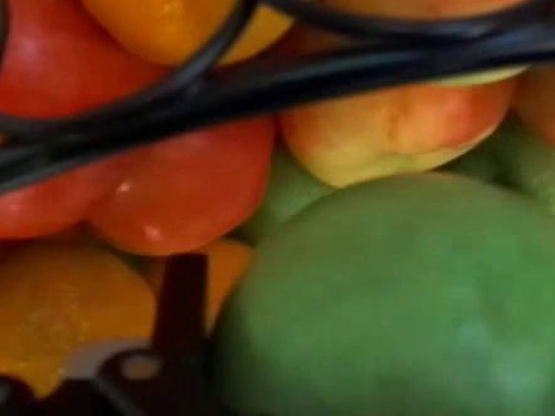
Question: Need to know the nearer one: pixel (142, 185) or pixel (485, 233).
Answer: pixel (485, 233)

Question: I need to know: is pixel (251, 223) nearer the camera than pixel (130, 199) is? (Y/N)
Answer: N

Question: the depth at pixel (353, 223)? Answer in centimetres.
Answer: 14.5

